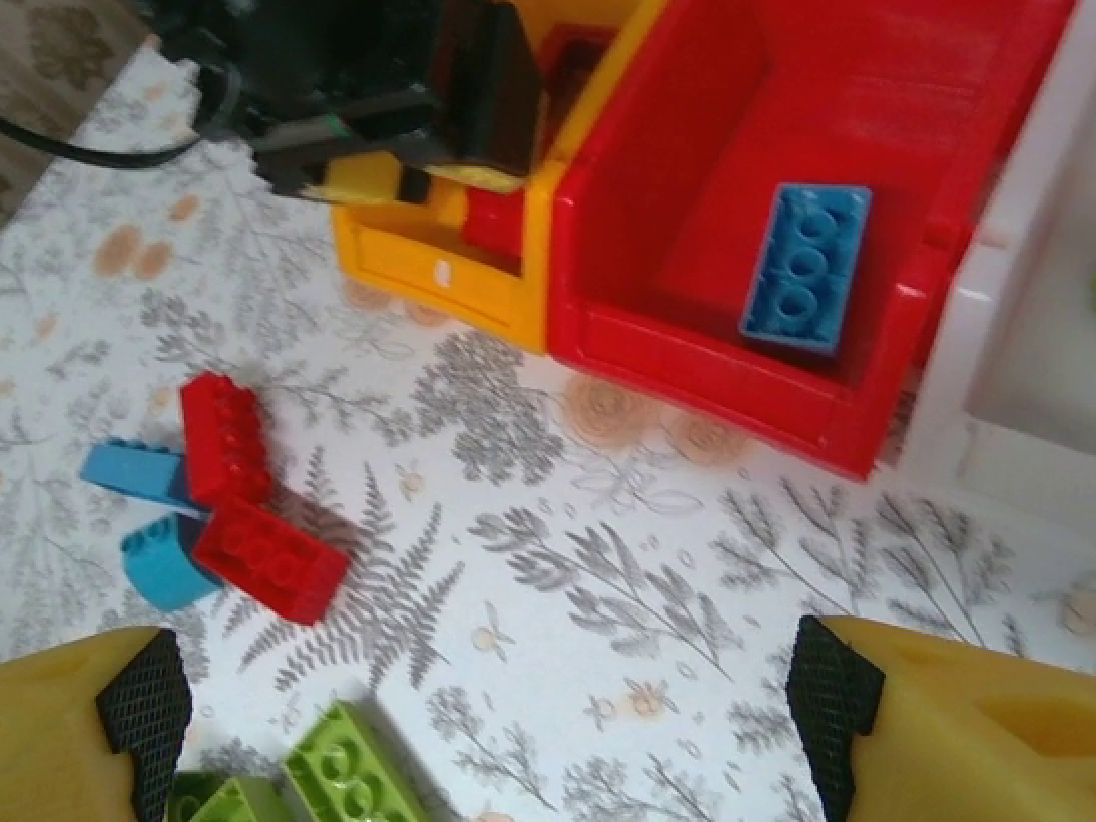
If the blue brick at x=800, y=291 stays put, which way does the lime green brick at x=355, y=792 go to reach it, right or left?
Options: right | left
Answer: right
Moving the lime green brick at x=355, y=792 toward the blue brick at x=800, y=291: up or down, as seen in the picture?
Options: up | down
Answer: up
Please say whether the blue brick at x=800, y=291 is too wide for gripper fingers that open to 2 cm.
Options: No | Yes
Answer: Yes
